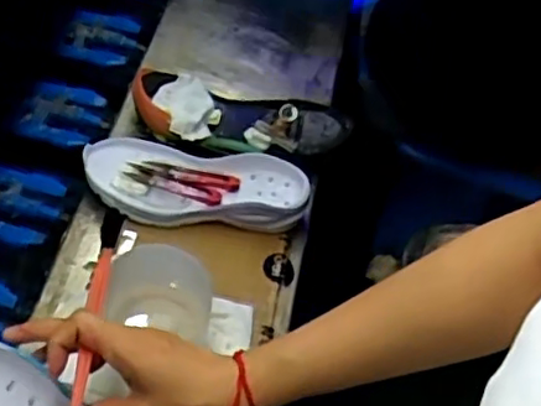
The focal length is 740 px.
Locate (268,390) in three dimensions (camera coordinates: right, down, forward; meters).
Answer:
(-0.002, 0.118, 0.474)

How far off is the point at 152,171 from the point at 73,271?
13.2 centimetres

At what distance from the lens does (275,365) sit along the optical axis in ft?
1.53

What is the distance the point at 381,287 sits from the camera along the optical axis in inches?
18.80

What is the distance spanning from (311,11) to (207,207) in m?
0.66

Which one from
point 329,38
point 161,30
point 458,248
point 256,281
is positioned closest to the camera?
point 458,248

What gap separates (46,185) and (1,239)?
83mm

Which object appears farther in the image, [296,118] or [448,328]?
[296,118]

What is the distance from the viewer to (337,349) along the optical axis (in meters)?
0.47

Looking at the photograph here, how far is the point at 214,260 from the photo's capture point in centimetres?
74.0

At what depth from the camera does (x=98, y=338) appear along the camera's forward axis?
47.2cm

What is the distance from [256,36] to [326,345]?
0.60m

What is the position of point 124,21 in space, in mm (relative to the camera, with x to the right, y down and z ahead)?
(-201, -249, 995)

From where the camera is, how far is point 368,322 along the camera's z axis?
1.531ft

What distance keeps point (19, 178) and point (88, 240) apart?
5.22 inches

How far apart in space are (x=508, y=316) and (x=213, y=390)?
184 mm

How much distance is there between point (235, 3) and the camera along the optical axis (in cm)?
100.2

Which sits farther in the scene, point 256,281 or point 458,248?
point 256,281

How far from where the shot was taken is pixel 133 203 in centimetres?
74.4

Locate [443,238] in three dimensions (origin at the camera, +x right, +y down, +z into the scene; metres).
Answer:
(0.285, 0.058, 1.267)

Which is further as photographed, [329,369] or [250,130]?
[250,130]

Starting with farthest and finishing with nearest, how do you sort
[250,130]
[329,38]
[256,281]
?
[329,38]
[250,130]
[256,281]

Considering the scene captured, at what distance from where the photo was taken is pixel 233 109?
2.804 ft
